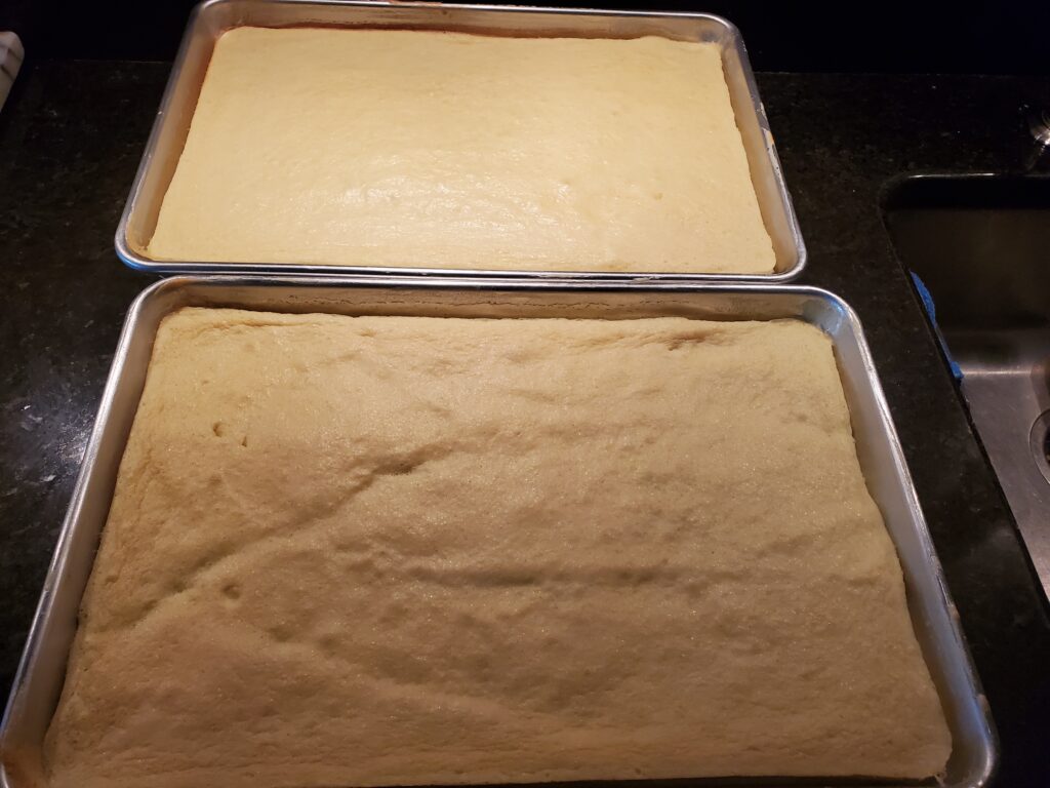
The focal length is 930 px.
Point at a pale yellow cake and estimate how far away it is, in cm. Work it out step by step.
Position in the image: (462, 154)
Edge pixels: (185, 149), (743, 162)
Apparent size = √((743 − 185)² + (162 − 149)²) = 558 px
Physical size ≈ 41.3 cm
Depth = focal length × physical size ÷ apparent size = 930 × 41.3 ÷ 558 = 68.8 cm
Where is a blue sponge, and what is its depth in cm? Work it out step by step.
Position in the image: (933, 320)
Edge pixels: (914, 271), (959, 380)
Apparent size = √((959 − 914)² + (380 − 271)²) = 118 px
Physical size ≈ 8.3 cm
Depth = focal length × physical size ÷ apparent size = 930 × 8.3 ÷ 118 = 65.4 cm
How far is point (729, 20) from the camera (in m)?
0.763
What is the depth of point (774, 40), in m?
0.764
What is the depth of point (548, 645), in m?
0.508
